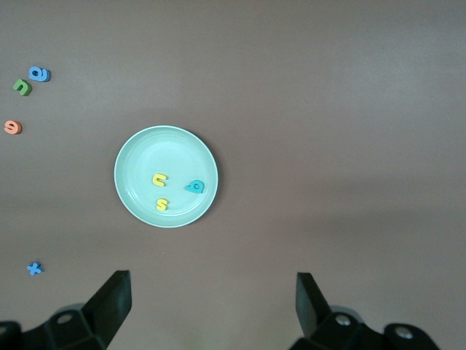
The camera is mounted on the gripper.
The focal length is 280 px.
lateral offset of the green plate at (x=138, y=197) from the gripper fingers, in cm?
Maybe 17.8 cm to the left.
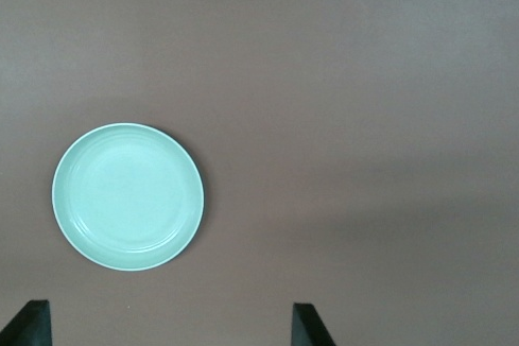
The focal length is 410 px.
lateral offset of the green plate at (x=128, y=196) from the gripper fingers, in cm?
Maybe 8.5 cm to the left.
